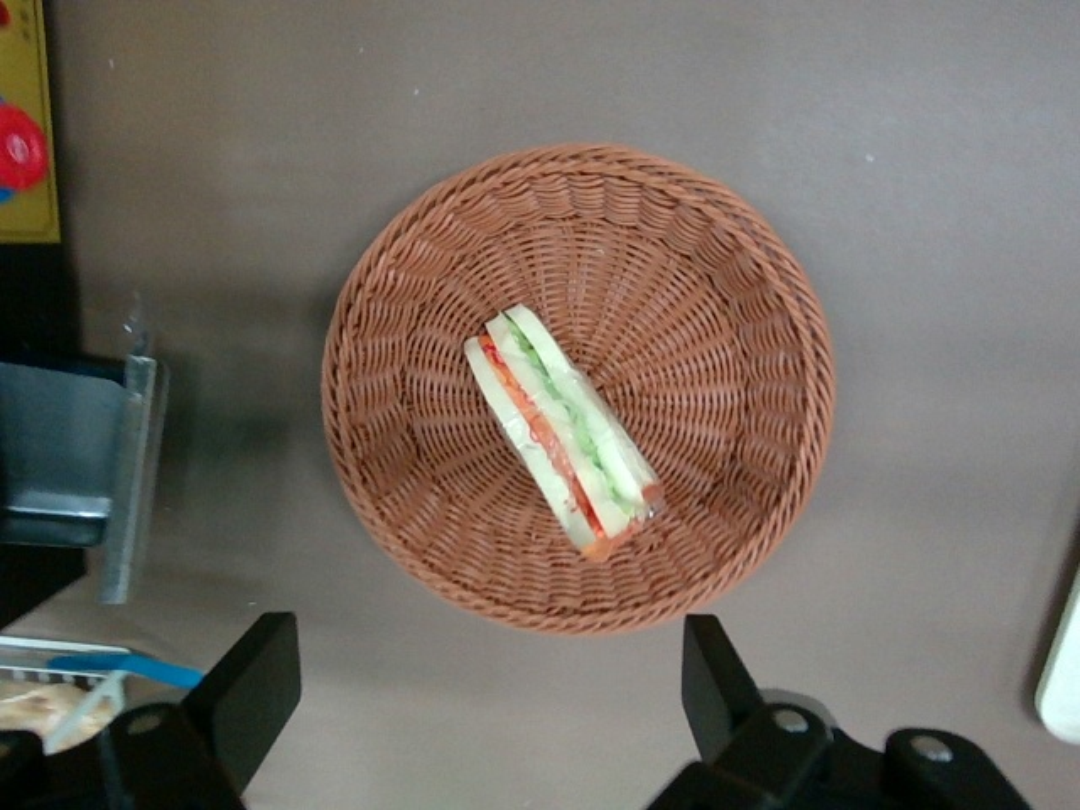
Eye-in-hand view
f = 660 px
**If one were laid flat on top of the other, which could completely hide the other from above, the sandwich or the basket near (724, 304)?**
The basket

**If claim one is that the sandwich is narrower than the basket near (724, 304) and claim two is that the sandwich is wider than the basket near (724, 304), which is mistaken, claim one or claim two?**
Claim two

